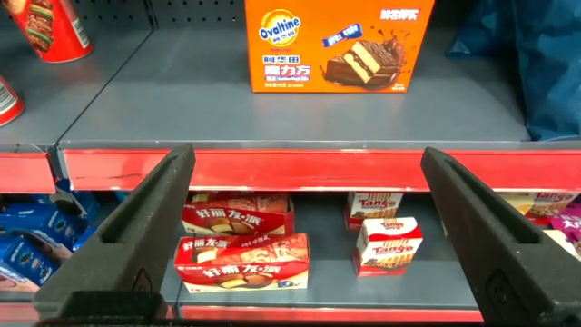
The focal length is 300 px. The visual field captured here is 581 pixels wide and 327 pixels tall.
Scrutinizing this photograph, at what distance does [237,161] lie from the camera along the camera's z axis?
0.283 meters

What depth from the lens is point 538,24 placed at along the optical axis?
27.5cm

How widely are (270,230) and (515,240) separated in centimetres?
56.9

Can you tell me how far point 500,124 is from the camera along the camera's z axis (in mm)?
291

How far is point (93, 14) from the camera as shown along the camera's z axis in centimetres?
51.1

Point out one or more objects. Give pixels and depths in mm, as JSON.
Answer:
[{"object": "small white box", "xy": [388, 245], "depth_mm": 534}, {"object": "orange box", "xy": [338, 45], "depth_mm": 303}]

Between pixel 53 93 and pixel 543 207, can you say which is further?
pixel 543 207

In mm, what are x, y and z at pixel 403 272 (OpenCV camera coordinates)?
(233, 223, 603)

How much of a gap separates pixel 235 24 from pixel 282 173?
347mm

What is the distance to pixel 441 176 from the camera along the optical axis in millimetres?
106

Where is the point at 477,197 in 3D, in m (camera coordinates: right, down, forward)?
(0.060, 0.011, 0.093)

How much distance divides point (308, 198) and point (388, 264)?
0.798 feet

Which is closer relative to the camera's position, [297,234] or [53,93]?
[53,93]

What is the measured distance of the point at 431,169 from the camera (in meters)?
0.114

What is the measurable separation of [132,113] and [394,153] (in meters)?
0.279

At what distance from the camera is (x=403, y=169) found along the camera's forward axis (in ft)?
0.922

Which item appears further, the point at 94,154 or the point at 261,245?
the point at 261,245

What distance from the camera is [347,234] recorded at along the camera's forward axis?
0.671 m
